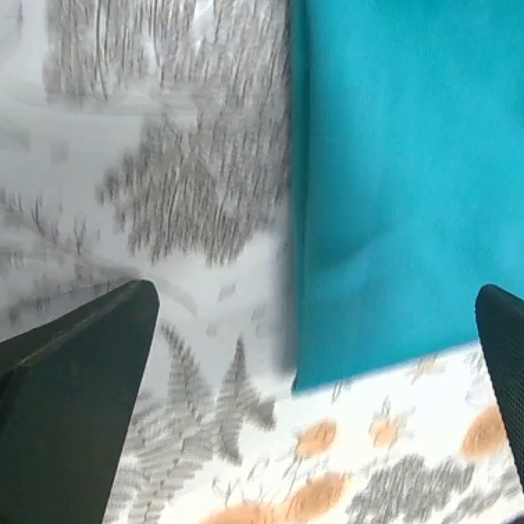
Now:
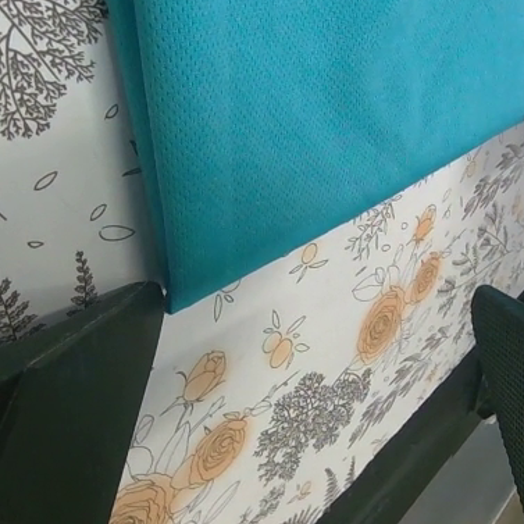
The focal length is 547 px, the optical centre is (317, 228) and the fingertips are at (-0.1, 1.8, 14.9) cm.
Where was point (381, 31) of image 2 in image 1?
out of view
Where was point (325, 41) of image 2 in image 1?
[466, 204]
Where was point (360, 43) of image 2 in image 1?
[501, 205]
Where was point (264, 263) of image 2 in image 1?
[384, 364]
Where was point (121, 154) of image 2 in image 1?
[282, 278]
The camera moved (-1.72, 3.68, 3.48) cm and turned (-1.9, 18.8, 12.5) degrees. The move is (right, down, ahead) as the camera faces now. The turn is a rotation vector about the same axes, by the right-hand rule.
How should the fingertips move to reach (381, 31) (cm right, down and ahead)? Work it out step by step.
In image 1: out of view, so can't triangulate
Depth by eye: about 16.9 cm
Right of the camera = (x - centre x) * depth / focal length = (381 - 317) * 16.9 / 547 = 2.0 cm
Down from the camera = (y - centre y) * depth / focal length = (31 - 228) * 16.9 / 547 = -6.1 cm
From the fingertips = (right, down, depth) - fingertips = (2.0, -6.1, 16.9) - (-0.1, 1.8, 14.9) = (2.1, -7.9, 2.0) cm
If I closed now, would that point be between the fingertips? no
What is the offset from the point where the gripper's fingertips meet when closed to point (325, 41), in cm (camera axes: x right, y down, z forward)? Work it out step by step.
In image 1: (466, 204)
Lens distortion: small
Corrected for the turn = (466, 204) rotated by (1.9, -18.8, -12.5) degrees = (274, 175)
Shift in y = 175 - 41 = 134 px
Pixels from centre = 175 - 228 = -53 px
Depth = (focal length * move down - pixels from centre * move ahead) / shift = (547 * 3.68 - (-53) * 3.48) / 134 = (2012.96 - (-184.44)) / 134 = 2197.4 / 134 = 16.4 cm
Right of the camera = (x - centre x) * depth / focal length = (325 - 317) * 16.4 / 547 = 0.2 cm
Down from the camera = (y - centre y) * depth / focal length = (41 - 228) * 16.4 / 547 = -5.6 cm
From the fingertips = (right, down, depth) - fingertips = (0.2, -5.6, 16.4) - (-0.1, 1.8, 14.9) = (0.3, -7.4, 1.5) cm
If I closed now, would that point be between the fingertips? no
